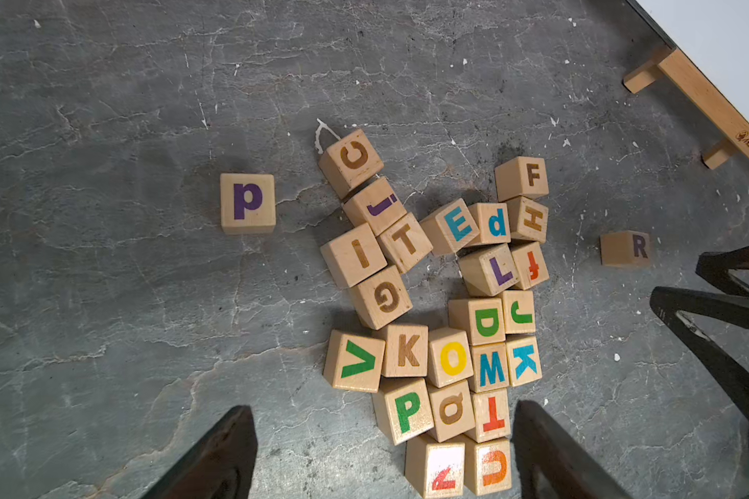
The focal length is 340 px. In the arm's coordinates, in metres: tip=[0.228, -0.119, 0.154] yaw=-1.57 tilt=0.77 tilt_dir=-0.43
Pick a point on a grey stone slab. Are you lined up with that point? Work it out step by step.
Grey stone slab: at (93, 321)
Where the gripper would land if it went straight down: (301, 362)
Error right in the image ≈ -0.114 m
Error up in the image ≈ 0.026 m
Image right, in the arm's axes = (cos(yaw), sin(yaw)) = (cos(-1.57), sin(-1.57)) = (0.001, -1.000)
Image up, in the arm's axes = (-sin(yaw), cos(yaw)) = (1.000, 0.001)
Move = error right × image right + error up × image up = -0.114 × (0.001, -1.000) + 0.026 × (1.000, 0.001) = (0.026, 0.114) m
Target = tip + move = (0.228, -0.119) + (0.026, 0.114) = (0.254, -0.005) m
Length of the move = √(0.026² + 0.114²) = 0.117 m
Lined up (within 0.02 m)? 0.117 ≥ 0.02, so no
